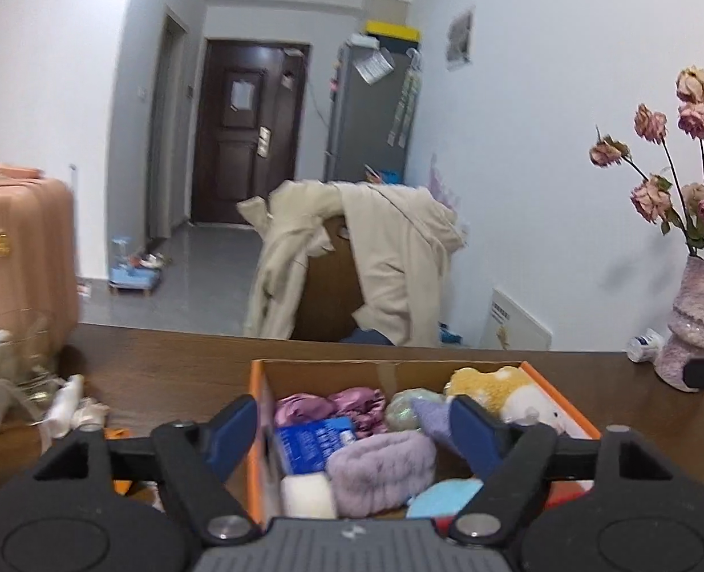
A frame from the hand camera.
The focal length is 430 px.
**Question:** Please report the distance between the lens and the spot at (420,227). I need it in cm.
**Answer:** approximately 112.0 centimetres

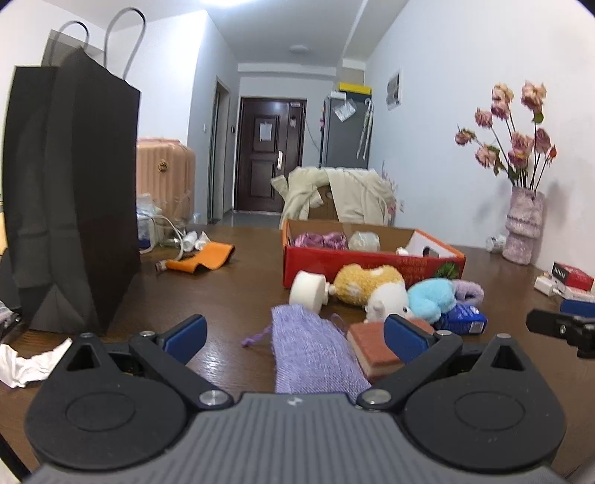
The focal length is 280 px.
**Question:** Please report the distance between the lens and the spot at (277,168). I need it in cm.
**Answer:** approximately 478.2 centimetres

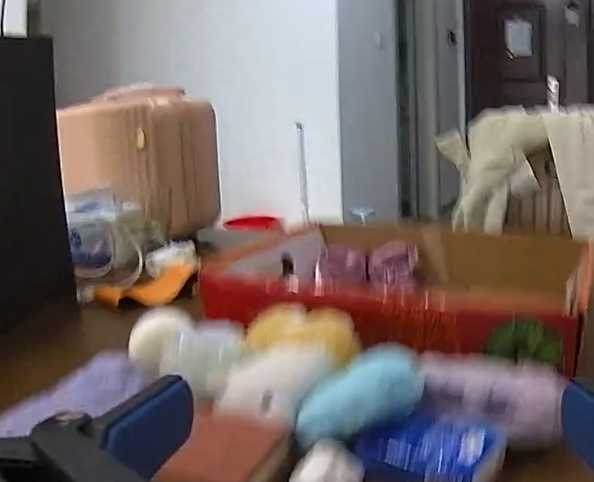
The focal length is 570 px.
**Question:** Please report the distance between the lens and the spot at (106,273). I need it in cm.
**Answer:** approximately 78.4 centimetres

